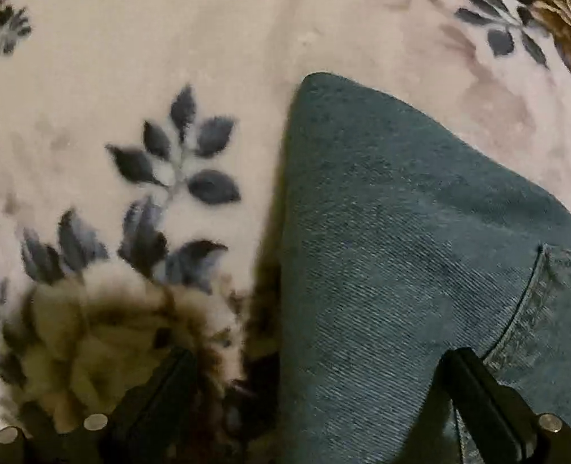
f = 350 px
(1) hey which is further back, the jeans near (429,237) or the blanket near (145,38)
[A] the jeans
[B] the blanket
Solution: B
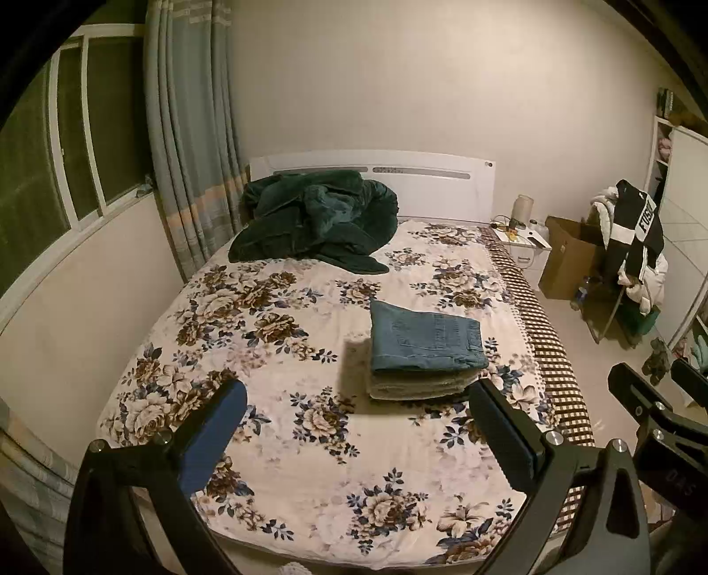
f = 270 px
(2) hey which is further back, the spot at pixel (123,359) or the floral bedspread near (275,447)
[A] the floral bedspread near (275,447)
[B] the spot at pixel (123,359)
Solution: B
